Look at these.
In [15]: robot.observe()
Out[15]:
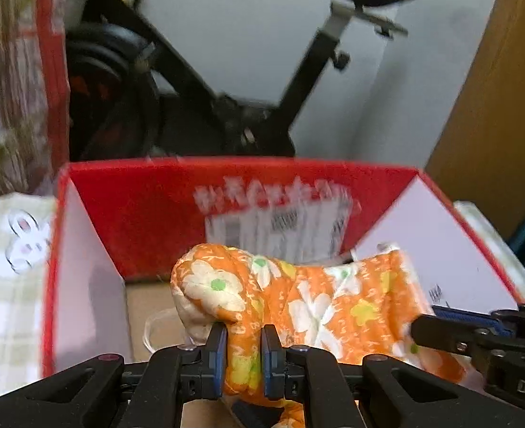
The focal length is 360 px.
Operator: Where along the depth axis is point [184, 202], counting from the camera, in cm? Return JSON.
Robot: {"value_cm": 25.3}
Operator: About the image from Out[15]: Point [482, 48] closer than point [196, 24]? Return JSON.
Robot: {"value": true}
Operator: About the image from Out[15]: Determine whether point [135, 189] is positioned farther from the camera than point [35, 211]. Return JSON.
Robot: {"value": false}
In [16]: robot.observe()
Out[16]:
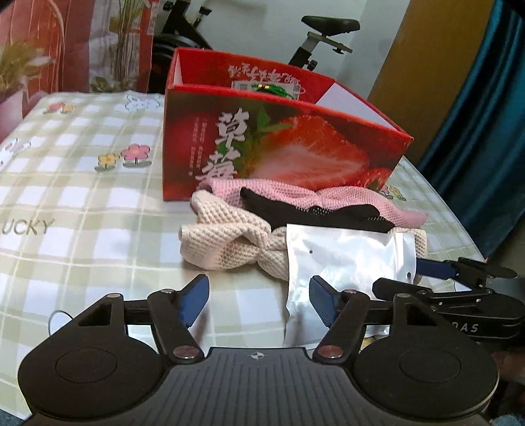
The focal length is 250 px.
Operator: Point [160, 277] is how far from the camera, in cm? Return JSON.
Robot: {"value_cm": 19.1}
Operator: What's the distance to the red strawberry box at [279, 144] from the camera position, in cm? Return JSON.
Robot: {"value_cm": 23.2}
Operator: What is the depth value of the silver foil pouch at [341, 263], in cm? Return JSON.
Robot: {"value_cm": 20.2}
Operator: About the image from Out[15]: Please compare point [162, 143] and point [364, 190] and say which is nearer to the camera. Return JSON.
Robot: {"value": "point [364, 190]"}
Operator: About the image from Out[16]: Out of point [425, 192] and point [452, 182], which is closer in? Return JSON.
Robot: {"value": "point [425, 192]"}
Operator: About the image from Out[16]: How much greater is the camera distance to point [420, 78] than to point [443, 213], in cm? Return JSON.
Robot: {"value_cm": 16.1}
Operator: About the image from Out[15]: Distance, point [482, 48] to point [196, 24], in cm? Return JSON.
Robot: {"value_cm": 86.0}
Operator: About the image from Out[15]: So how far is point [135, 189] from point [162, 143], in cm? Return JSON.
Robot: {"value_cm": 87.1}
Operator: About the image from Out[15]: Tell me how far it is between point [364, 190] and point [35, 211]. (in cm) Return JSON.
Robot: {"value_cm": 34.9}
